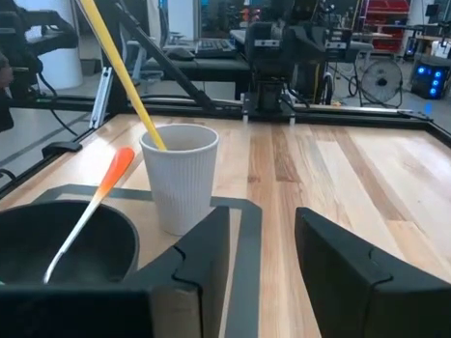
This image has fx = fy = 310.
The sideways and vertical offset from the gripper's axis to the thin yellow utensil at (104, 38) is 9.8 centimetres left and 6.3 centimetres up.
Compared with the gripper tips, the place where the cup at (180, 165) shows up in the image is higher.
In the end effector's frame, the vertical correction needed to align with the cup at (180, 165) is 4.8 centimetres down.
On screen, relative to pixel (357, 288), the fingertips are higher.
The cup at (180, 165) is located 19.9 centimetres from the end effector's fingertips.
